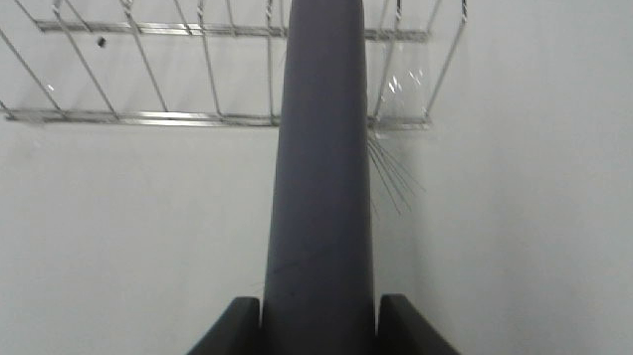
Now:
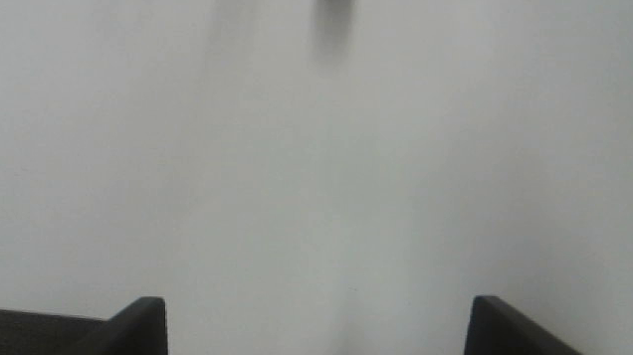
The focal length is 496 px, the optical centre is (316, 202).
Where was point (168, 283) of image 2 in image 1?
out of view
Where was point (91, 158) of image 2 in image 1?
out of view
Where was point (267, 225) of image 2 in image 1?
out of view
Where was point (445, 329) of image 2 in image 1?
out of view
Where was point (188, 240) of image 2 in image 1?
out of view
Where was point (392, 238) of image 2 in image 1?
out of view
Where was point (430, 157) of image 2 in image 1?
out of view
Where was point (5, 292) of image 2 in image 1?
out of view
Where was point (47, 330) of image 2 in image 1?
out of view
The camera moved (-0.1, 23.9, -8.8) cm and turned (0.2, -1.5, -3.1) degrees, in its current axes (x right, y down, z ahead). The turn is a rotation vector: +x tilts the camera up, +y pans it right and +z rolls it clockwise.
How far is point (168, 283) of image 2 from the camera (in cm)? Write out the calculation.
Same point in image 1: out of view, so can't triangulate
Estimated depth ≈ 30.9 cm
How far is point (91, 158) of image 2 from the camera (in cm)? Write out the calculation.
Same point in image 1: out of view, so can't triangulate
Estimated depth ≈ 33.8 cm
